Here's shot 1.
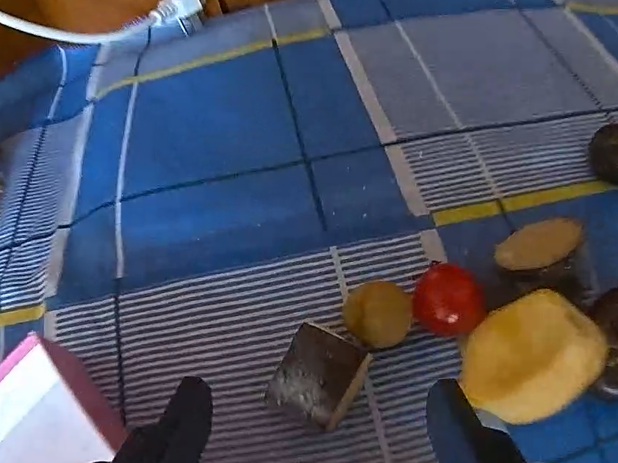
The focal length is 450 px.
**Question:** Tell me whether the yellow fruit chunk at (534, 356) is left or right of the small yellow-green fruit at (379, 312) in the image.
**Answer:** right

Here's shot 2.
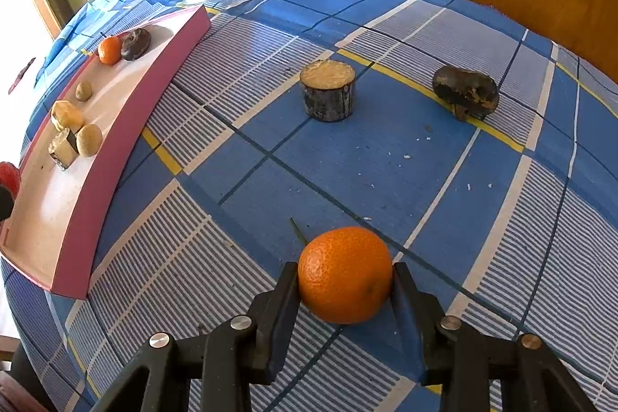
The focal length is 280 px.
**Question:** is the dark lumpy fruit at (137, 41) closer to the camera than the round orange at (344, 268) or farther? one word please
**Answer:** farther

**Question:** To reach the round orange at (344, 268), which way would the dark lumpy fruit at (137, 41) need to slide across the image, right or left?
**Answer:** right

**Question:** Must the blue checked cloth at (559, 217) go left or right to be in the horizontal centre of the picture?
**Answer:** left

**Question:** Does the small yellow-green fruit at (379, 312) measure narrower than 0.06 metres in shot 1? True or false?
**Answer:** True

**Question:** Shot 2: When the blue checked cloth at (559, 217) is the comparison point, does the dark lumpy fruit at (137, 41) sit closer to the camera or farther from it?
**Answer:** farther

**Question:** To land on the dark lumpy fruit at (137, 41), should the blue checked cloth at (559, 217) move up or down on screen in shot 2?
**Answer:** up

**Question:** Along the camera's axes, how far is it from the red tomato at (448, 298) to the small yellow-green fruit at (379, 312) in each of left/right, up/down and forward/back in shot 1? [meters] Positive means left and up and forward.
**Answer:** (0.024, -0.005, 0.001)

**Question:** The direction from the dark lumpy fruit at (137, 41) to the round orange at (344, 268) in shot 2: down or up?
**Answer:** down

